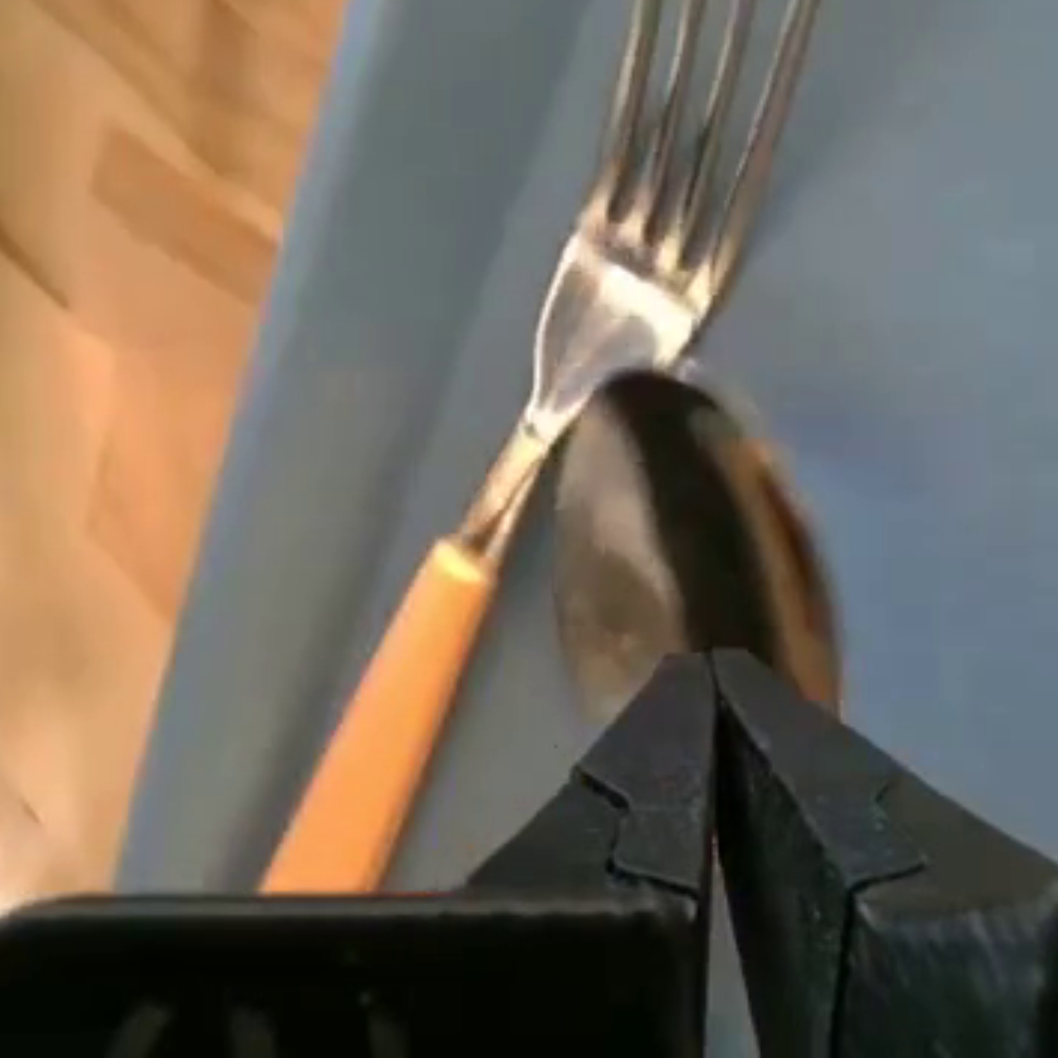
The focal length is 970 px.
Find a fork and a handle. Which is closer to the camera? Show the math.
Fork: pixel (648, 257), depth ≈ 12.9 cm
Handle: pixel (338, 847), depth ≈ 17.1 cm
Depths: 12.9 < 17.1
Closer: fork
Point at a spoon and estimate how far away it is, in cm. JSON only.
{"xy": [686, 567], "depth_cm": 12.5}
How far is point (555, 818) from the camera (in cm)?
6.7
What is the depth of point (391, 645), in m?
0.156
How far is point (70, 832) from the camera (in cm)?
24.7
